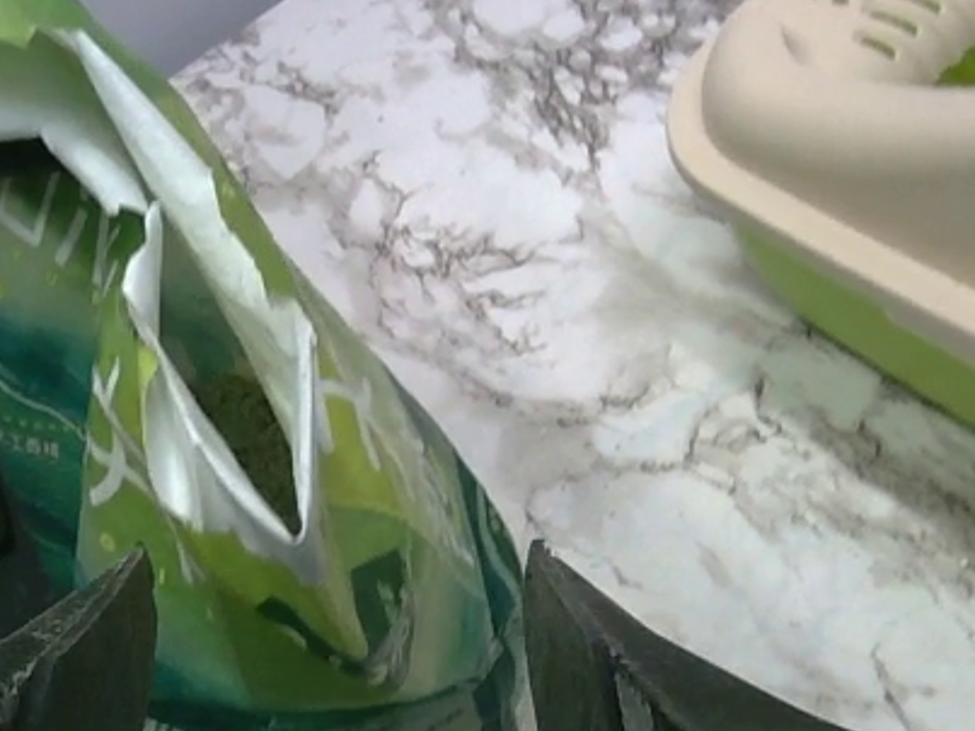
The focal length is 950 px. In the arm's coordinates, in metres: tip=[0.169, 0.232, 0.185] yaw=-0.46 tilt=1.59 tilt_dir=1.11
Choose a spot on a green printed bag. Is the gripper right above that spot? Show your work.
Green printed bag: at (172, 398)
Spot straight below the gripper: (337, 583)
Gap right in the image: about -0.012 m
Gap up in the image: about 0.014 m
Image right, in the arm's axes = (cos(yaw), sin(yaw)) = (cos(-0.46), sin(-0.46)) = (0.896, -0.444)
Image up, in the arm's axes = (-sin(yaw), cos(yaw)) = (0.444, 0.896)
Move = gap right * image right + gap up * image up = -0.012 * (0.896, -0.444) + 0.014 * (0.444, 0.896) = (-0.005, 0.018) m
New position = tip + move = (0.169, 0.232) + (-0.005, 0.018) = (0.164, 0.250) m
Length of the move = sqrt((-0.005)^2 + 0.018^2) = 0.019 m
Lined up (within 0.02 m)? 0.019 < 0.02, so yes
